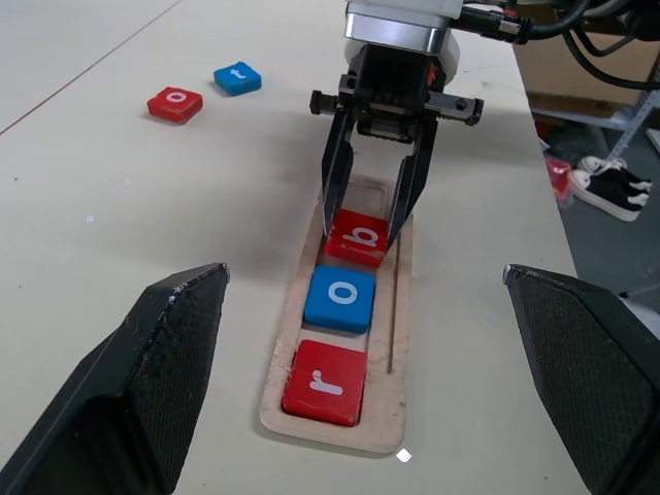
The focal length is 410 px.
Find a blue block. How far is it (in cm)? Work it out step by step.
Pixel: (340, 296)
Endpoints: (308, 292), (371, 305)
Span in the image = sqrt((371 - 308)**2 + (305 - 292)**2) = 64 px
Real span ~ 3.1 cm
Distance from the camera = focal length * real span / span in the image = 410 * 3.1 / 64 = 19.9 cm
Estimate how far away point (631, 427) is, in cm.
6.1
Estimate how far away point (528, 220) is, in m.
0.262
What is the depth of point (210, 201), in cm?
24.9
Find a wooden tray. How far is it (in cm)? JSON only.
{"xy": [376, 432], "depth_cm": 16.4}
